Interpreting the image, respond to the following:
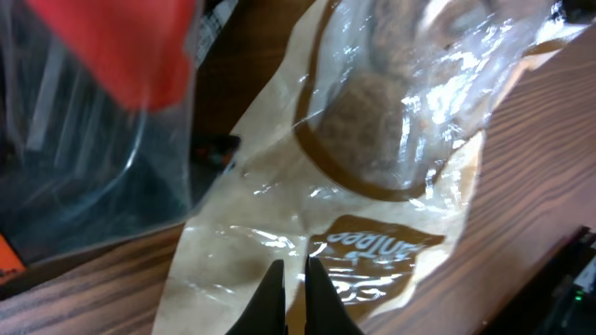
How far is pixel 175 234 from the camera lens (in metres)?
0.099

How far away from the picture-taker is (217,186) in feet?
0.339

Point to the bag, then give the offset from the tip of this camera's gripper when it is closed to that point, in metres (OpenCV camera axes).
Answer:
(373,140), offset (0.035, -0.047, 0.042)

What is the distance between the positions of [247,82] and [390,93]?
0.069m

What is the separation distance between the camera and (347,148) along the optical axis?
0.131m

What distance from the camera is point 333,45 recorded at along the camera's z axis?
0.372 feet

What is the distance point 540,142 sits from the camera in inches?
9.82

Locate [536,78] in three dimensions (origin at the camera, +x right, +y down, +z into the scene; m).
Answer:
(0.173, -0.065, 0.216)

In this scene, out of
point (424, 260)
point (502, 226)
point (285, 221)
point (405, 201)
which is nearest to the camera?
point (285, 221)

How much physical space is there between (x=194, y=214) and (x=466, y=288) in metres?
0.233

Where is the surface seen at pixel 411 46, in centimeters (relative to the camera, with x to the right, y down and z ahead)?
(5.0, -5.4, 13.4)

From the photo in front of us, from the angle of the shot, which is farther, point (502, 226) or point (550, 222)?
point (550, 222)

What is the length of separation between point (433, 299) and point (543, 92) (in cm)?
17.7

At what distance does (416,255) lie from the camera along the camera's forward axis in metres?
0.182

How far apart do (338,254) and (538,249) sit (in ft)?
0.982

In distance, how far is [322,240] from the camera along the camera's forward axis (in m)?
0.135

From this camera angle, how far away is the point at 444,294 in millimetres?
221

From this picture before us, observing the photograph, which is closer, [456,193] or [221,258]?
[221,258]
